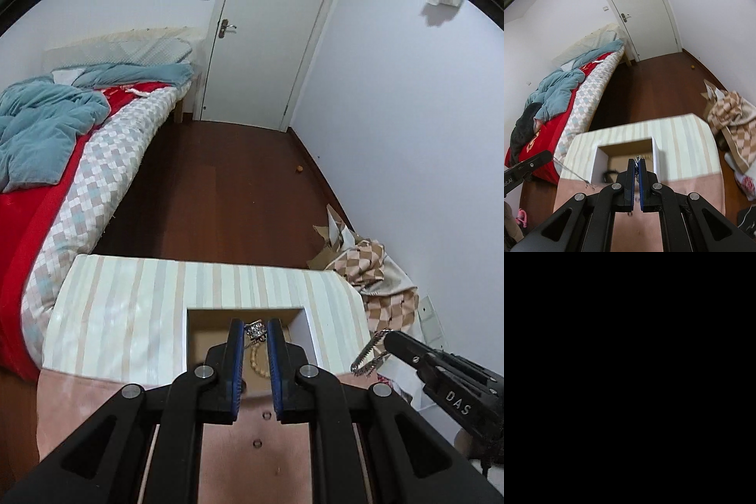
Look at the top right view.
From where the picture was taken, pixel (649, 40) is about 171 cm away.
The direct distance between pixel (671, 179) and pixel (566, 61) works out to 264 cm.
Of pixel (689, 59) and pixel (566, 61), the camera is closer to pixel (689, 59).
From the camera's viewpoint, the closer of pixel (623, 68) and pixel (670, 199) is pixel (670, 199).
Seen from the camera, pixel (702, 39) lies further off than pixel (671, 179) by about 60 cm.
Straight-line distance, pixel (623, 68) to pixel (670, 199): 235 cm.
